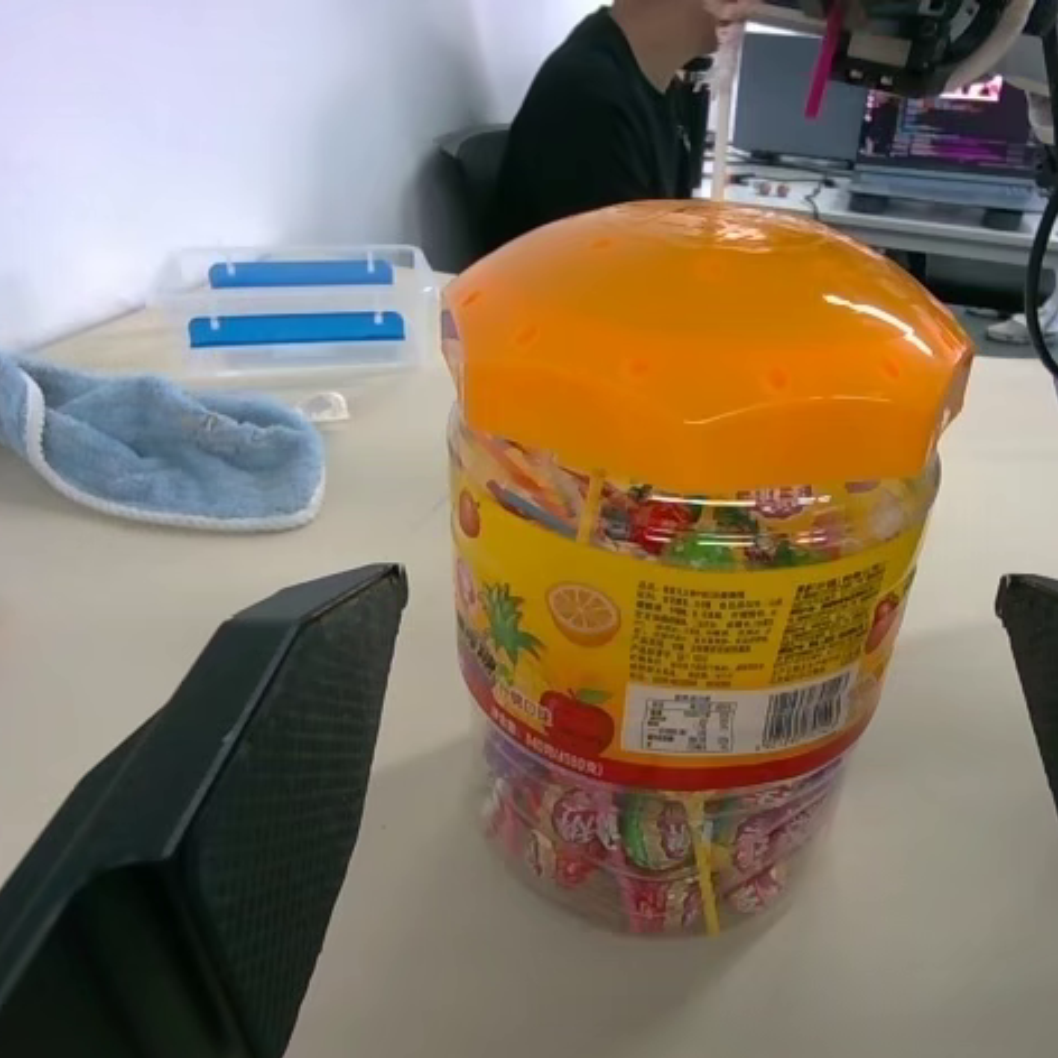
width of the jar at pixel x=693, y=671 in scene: 4.3 inches
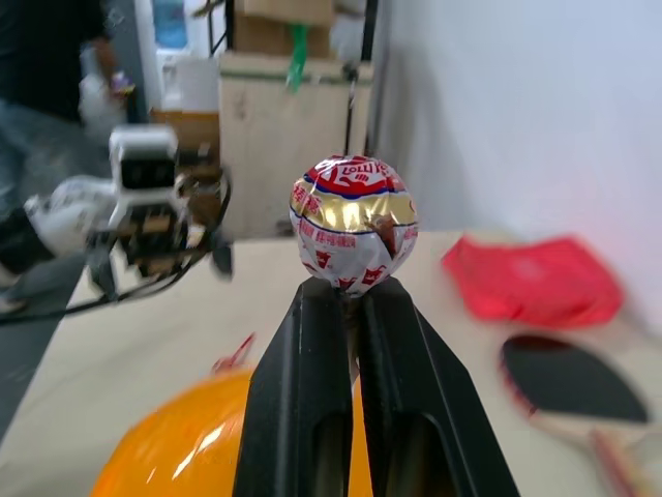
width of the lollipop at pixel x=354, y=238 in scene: 1.0 inches
